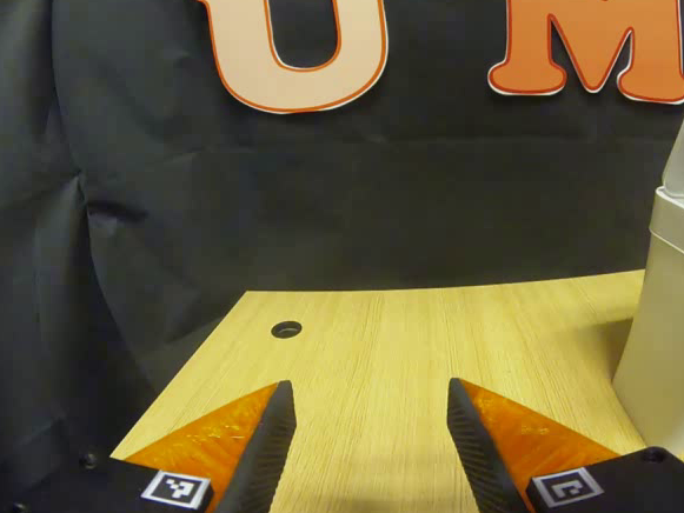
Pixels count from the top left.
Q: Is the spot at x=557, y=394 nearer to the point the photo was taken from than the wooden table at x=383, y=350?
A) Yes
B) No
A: A
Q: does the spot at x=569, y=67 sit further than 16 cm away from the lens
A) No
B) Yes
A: B
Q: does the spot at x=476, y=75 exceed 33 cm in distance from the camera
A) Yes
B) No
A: A
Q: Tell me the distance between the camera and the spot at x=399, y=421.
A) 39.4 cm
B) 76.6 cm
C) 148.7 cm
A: A
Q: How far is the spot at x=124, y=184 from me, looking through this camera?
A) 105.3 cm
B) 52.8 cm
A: B
